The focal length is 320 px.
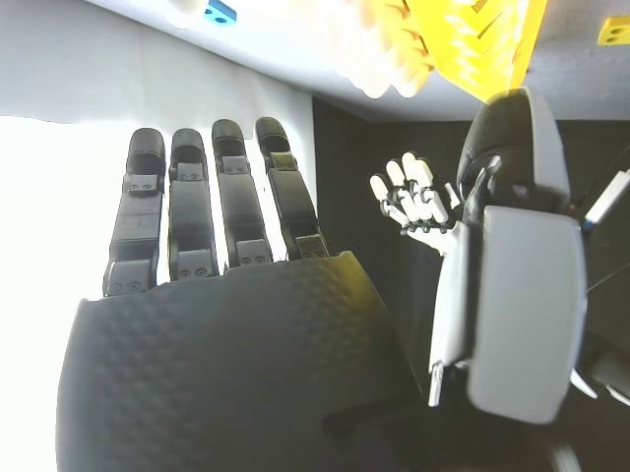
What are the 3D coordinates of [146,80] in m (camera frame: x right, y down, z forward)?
(-0.231, -0.235, 0.409)

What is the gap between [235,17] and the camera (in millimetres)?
343

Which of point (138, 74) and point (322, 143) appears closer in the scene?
point (138, 74)

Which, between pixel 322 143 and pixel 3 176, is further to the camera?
pixel 322 143

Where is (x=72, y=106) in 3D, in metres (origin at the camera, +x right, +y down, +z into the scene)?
(-0.286, -0.172, 0.348)

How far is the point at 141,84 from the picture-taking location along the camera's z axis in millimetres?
405

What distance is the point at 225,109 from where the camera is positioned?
1.663 ft

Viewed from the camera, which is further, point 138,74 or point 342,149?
point 342,149

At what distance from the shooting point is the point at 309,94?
0.650m

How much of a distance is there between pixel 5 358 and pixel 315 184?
570mm

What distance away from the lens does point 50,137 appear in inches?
13.21

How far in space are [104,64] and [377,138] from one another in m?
0.639

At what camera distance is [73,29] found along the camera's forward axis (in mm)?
344

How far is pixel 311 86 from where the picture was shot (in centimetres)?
59.9

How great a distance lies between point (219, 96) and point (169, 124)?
0.329 ft

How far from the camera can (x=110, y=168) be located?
15.27 inches

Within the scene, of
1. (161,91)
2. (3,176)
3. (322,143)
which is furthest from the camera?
(322,143)

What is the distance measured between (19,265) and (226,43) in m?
0.389

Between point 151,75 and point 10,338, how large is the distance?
1.206ft

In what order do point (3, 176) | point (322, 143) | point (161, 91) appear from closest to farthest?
point (3, 176) < point (161, 91) < point (322, 143)

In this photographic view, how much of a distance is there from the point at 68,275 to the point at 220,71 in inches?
14.60

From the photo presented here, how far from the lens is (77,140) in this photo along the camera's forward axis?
0.356m

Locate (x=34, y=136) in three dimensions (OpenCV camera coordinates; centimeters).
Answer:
(-30.9, -12.9, 32.4)
